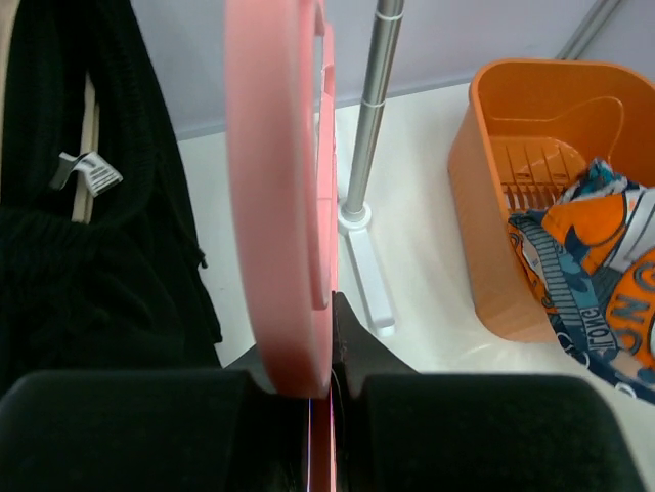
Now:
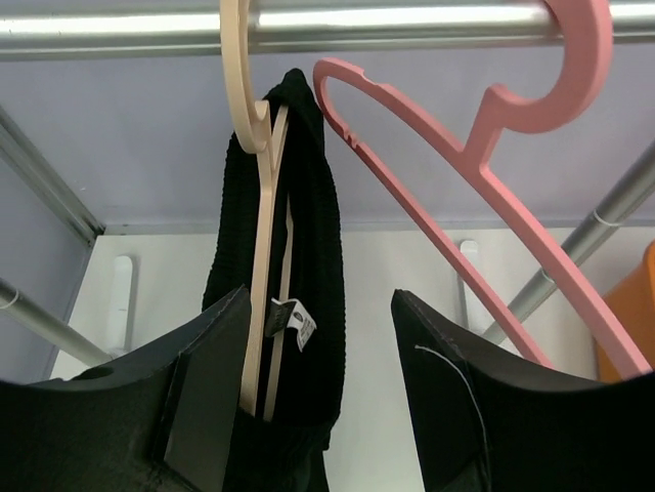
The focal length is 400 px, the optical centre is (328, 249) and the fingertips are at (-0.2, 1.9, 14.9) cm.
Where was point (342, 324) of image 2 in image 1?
[148, 173]
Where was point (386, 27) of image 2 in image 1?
out of view
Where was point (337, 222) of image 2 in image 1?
[135, 76]
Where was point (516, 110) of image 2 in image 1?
out of view
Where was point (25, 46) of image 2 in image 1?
out of view
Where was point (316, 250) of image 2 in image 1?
[118, 109]
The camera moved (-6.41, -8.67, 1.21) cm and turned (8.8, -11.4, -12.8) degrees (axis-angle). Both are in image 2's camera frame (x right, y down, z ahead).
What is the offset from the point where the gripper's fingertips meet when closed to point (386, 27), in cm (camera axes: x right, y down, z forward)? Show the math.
In image 1: out of view, so can't triangulate
Depth ≈ 15.8 cm
Right of the camera = (x - centre x) * depth / focal length = (386 - 328) * 15.8 / 400 = 2.3 cm
Down from the camera = (y - centre y) * depth / focal length = (27 - 249) * 15.8 / 400 = -8.8 cm
Offset = (right, down, depth) - fingertips = (2.3, -8.8, 15.8) - (-0.2, 1.9, 14.9) = (2.5, -10.7, 0.9) cm
Is that point where the fingertips would close? no
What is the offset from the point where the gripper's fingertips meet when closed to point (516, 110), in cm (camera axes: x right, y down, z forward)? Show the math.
In image 1: out of view, so can't triangulate
Depth ≈ 18.5 cm
Right of the camera = (x - centre x) * depth / focal length = (516 - 328) * 18.5 / 400 = 8.7 cm
Down from the camera = (y - centre y) * depth / focal length = (110 - 249) * 18.5 / 400 = -6.4 cm
Offset = (right, down, depth) - fingertips = (8.7, -6.4, 18.5) - (-0.2, 1.9, 14.9) = (8.9, -8.3, 3.6) cm
Is that point where the fingertips would close? no
